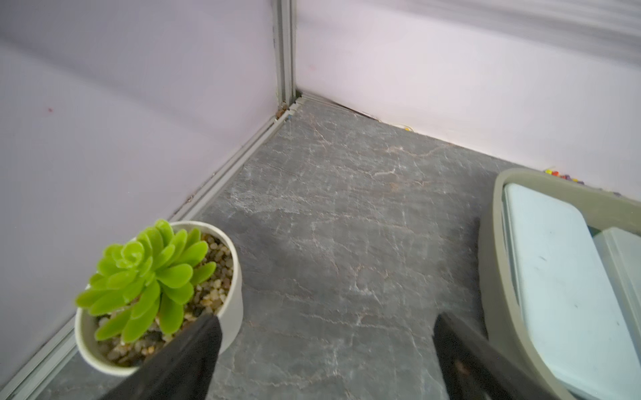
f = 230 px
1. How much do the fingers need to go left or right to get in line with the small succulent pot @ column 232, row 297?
60 mm left
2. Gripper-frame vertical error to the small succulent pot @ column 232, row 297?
35 mm down
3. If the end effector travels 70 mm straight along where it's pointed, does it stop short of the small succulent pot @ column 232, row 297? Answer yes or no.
no
